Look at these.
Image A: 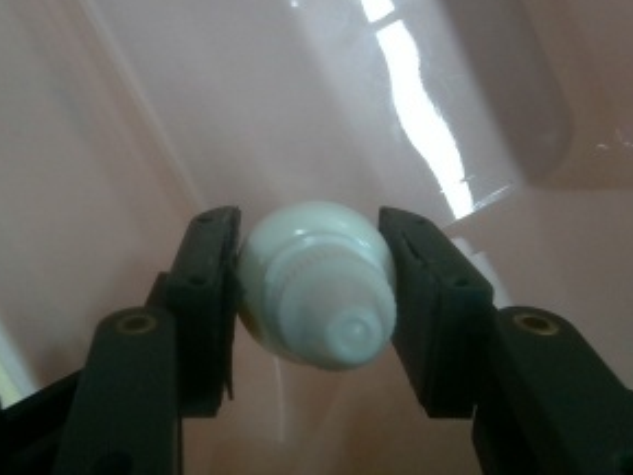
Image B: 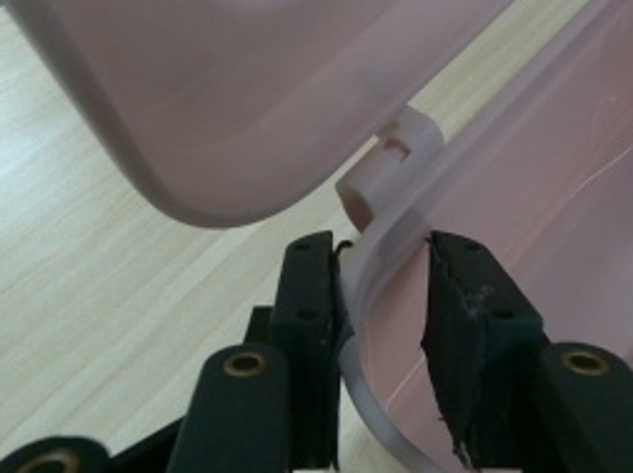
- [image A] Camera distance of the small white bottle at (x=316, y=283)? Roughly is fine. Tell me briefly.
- Close to 3 in.
